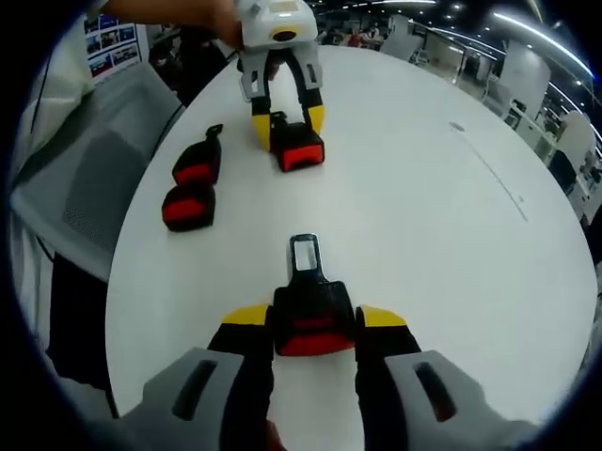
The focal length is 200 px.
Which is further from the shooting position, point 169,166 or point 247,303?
point 169,166

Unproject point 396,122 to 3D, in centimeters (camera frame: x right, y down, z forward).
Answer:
(16.0, -18.7, 29.7)

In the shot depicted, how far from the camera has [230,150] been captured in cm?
24.7

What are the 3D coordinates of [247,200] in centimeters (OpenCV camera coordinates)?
(-6.0, -2.7, 19.5)

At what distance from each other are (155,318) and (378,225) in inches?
8.64

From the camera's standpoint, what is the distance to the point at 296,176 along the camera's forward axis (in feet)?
0.707

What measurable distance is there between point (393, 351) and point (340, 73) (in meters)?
0.636

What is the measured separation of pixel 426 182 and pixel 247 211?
21.4cm

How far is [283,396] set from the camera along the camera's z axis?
9.8 cm

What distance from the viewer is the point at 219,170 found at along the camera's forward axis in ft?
0.734

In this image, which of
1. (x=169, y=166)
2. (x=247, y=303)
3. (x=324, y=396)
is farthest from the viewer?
(x=169, y=166)

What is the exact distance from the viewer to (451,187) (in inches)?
8.48

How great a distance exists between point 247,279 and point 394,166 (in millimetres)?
213

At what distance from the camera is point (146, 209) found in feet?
0.624

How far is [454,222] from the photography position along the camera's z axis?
0.182 metres

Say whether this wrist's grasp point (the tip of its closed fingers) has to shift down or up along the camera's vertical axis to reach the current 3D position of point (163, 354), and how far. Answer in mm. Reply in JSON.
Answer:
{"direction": "down", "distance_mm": 41}

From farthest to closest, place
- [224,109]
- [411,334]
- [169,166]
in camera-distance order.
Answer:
1. [224,109]
2. [169,166]
3. [411,334]

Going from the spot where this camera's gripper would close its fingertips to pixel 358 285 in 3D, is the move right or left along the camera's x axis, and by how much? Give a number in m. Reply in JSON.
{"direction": "right", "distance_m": 0.036}

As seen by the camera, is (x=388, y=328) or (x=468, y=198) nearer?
(x=388, y=328)

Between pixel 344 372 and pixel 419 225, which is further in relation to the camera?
pixel 419 225

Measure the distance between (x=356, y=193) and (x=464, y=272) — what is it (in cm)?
14.0

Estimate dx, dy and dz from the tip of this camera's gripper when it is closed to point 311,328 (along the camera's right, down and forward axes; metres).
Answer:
(-0.001, -0.002, -0.018)

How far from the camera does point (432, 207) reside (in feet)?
0.635

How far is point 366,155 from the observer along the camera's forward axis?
24.1 cm

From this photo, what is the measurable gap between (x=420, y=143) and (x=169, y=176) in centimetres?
38.5

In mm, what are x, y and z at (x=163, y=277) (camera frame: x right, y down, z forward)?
(-132, 46, 144)

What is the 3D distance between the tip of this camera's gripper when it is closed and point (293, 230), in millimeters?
78
